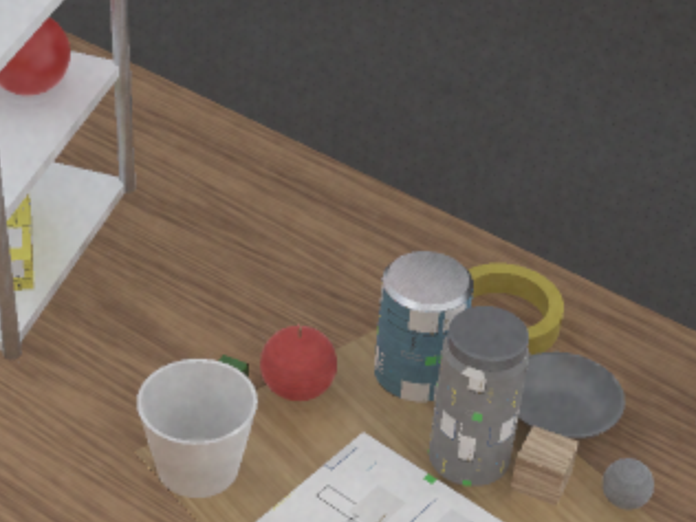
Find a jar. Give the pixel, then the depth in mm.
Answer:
(479,395), 1139 mm

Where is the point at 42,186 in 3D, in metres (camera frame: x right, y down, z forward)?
(-0.292, -0.072, 1.460)

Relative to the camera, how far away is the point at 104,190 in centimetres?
146.0

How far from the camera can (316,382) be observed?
4.070 feet

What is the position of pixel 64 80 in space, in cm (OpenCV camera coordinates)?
(-25.2, -16.1, 136.3)

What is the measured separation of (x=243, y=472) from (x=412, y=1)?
2.182ft

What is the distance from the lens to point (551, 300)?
4.443 feet

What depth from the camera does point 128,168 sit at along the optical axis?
4.786 feet

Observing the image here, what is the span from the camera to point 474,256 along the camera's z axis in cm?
143.3

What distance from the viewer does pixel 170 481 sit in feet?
3.863

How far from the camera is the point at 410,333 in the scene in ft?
4.025

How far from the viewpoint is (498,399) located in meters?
1.144

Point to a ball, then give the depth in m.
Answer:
(628,483), 1.176 m
